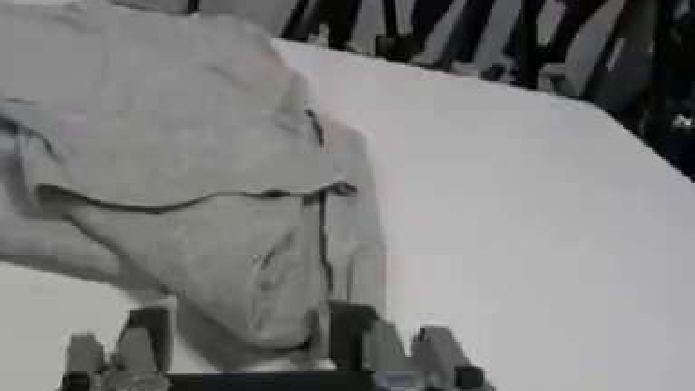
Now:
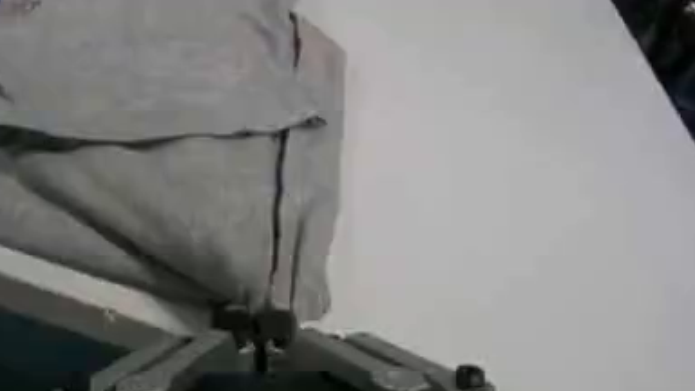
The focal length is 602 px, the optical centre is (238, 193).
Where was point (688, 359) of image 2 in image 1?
out of view
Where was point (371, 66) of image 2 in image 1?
[402, 260]
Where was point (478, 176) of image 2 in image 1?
out of view
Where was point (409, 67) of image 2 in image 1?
[448, 253]
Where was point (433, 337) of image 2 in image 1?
out of view
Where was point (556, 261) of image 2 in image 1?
out of view
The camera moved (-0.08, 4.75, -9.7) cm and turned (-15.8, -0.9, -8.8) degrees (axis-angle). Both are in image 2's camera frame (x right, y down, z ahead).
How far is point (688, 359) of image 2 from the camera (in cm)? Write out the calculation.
Match in image 1: out of view, so can't triangulate
Depth ≈ 30.4 cm
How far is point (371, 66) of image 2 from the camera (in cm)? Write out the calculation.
Match in image 1: (402, 260)
Lens distortion: small
Corrected for the turn = (402, 260) rotated by (15.8, 0.9, 8.8) degrees = (413, 119)
Shift in y = 119 − 66 = 53 px
Pixels from centre = 119 − 193 = -74 px
Depth = (focal length × move down − pixels from centre × move ahead) ÷ shift = (602 × 4.75 − (-74) × (-9.7)) ÷ 53 = (2859.5 − 717.8) ÷ 53 = 2141.7 ÷ 53 = 40.4 cm
